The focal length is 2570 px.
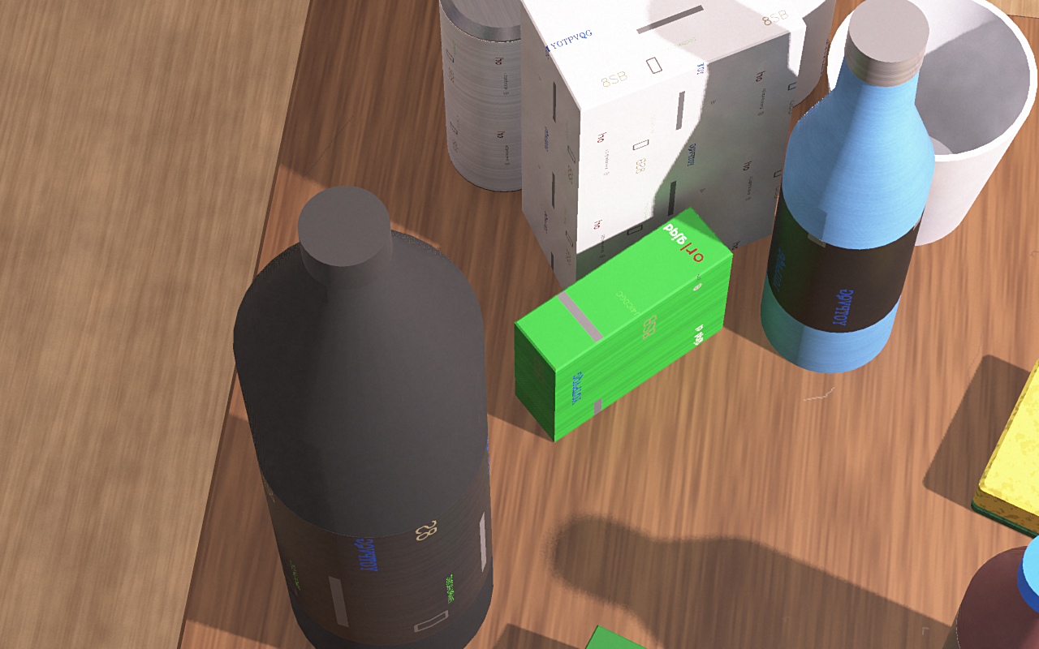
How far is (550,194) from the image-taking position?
1120 mm

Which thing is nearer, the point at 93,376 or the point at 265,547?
the point at 265,547

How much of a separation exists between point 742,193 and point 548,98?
4.79 inches

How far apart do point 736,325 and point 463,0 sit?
200mm

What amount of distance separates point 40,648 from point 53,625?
0.02 meters

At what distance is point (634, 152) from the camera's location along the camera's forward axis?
1060 mm

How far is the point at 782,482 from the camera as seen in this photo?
1.13 meters

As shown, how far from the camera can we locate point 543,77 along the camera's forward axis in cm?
105.1

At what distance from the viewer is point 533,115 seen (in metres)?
1.09

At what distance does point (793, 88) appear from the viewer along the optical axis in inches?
42.22

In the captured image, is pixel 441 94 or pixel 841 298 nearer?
pixel 841 298

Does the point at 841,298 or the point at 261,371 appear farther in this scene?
the point at 841,298

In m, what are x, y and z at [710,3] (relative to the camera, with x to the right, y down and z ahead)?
(0.077, -0.129, 1.036)

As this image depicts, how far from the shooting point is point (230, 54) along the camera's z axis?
2154 mm

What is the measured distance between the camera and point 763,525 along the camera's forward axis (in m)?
1.12

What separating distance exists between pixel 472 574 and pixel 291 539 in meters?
0.09

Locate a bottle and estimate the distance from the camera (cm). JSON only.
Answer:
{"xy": [371, 429], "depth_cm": 87.6}

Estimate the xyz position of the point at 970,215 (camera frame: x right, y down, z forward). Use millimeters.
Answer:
(208, -50, 1189)
